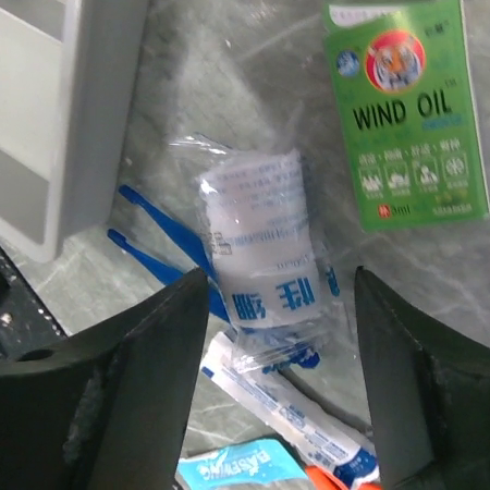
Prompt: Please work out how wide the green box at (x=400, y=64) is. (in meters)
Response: 0.034

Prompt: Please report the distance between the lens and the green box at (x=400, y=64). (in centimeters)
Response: 10.8

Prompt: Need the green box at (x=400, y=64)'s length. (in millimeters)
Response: 57

